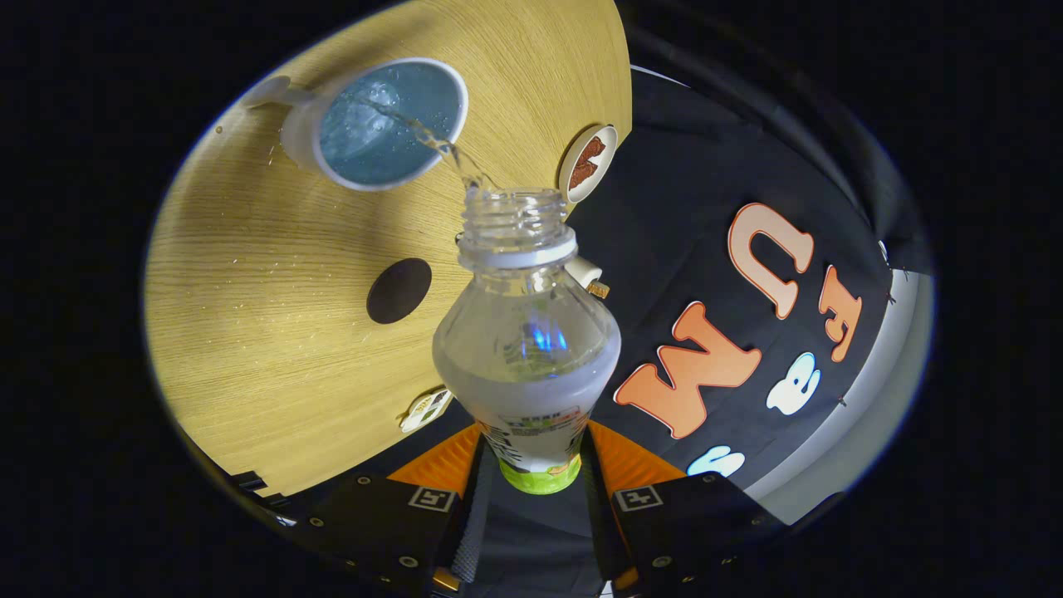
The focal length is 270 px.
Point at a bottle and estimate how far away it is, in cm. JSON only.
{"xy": [526, 343], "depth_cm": 7.3}
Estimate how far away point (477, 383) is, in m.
0.073
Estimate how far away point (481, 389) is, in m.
0.072
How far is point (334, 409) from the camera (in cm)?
32.3
